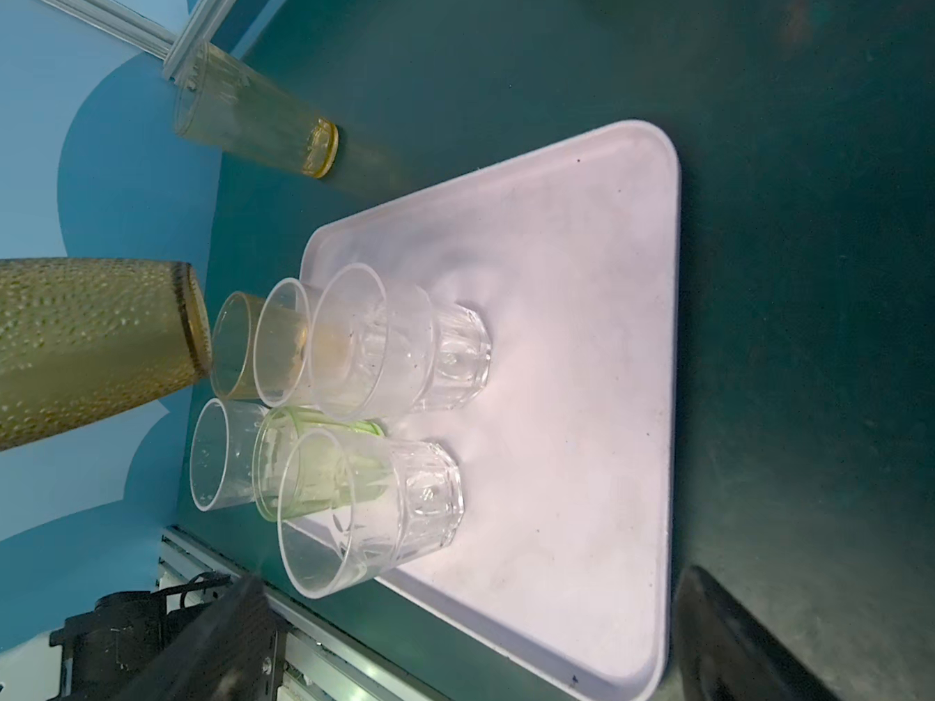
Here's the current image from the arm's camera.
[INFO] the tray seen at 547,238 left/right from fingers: right: 6 centimetres
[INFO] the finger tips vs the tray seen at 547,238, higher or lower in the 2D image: lower
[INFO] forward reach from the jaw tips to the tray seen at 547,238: 22 centimetres
